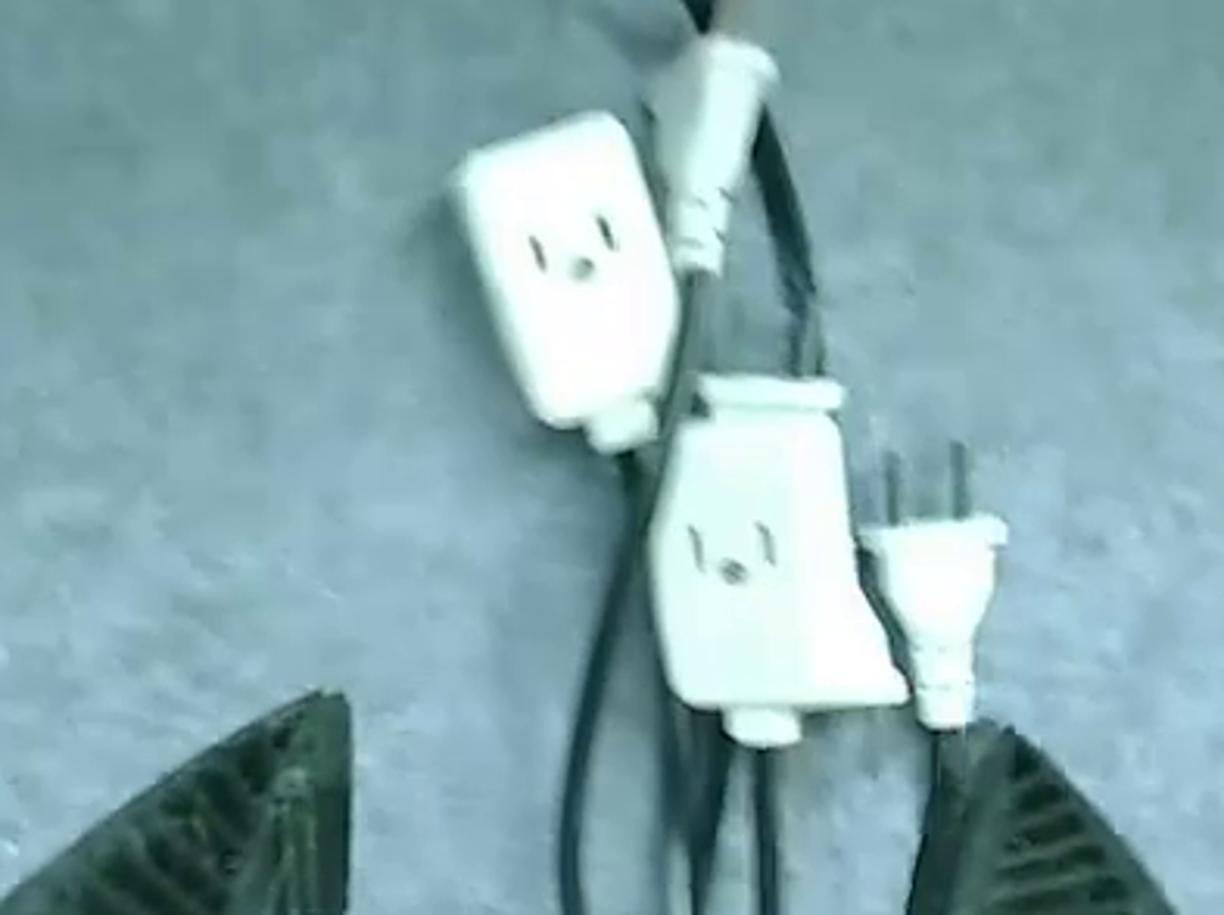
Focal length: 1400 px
Q1. If the photo were cut vertically halfway between the loose white two-prong plug and the white square outlet socket, would the loose white two-prong plug be on the right or left piece?
A1. right

Q2. Would pushing the loose white two-prong plug to the right, as seen from the camera, move it toward the white square outlet socket?
A2. no

